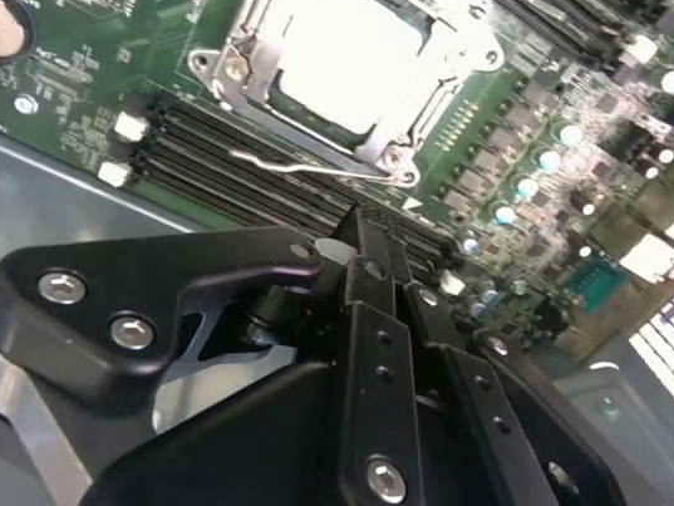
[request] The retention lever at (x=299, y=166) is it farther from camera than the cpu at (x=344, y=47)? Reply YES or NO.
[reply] YES
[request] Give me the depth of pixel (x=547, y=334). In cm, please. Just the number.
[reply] 24.4
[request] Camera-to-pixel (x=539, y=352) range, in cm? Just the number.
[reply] 26.0
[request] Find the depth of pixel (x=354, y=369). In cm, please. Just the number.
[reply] 8.2
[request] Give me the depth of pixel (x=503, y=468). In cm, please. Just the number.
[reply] 7.5
